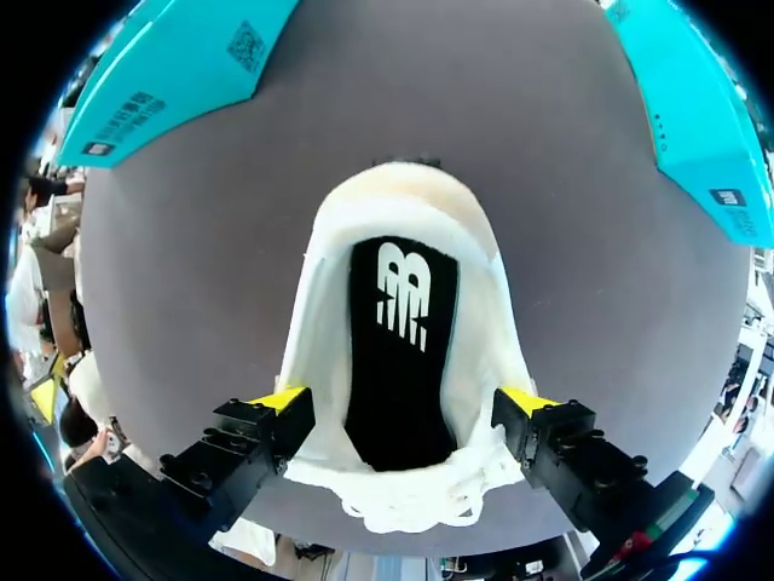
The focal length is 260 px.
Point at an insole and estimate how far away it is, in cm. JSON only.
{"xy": [404, 283], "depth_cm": 13.3}
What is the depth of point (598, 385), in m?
0.194
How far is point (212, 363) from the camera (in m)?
0.199
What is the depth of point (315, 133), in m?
0.154
